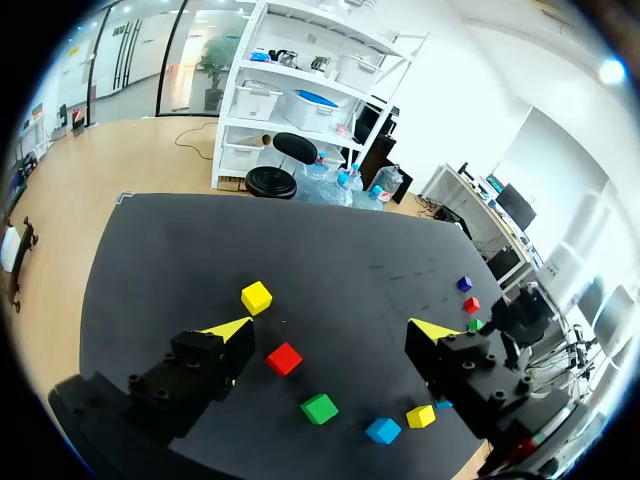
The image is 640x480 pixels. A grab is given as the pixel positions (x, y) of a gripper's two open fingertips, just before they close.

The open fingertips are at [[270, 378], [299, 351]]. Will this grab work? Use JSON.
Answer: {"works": true}

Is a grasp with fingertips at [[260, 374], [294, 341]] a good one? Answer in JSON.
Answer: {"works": true}

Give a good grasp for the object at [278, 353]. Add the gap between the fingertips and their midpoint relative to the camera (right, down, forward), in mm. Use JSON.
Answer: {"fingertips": [[267, 346], [296, 375]], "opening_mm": 52, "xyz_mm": [-60, 147, 230]}

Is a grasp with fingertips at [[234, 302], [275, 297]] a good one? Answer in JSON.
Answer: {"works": true}

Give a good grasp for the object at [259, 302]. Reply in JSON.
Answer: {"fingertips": [[233, 296], [277, 309]]}

